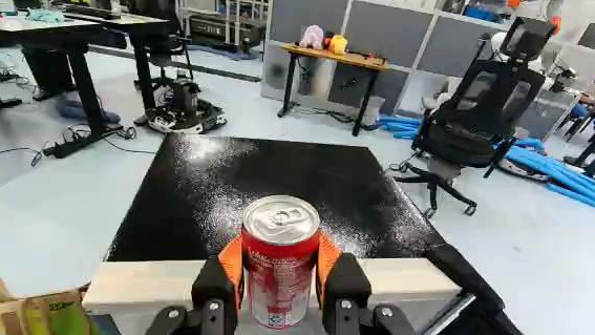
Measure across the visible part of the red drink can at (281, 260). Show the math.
Physical size: about 11.2 cm
Edge pixels: (281, 195), (281, 328)
Size in the image = 328 - 195 = 133 px
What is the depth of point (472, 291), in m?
0.311
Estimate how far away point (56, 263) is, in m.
1.109
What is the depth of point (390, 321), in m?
0.116
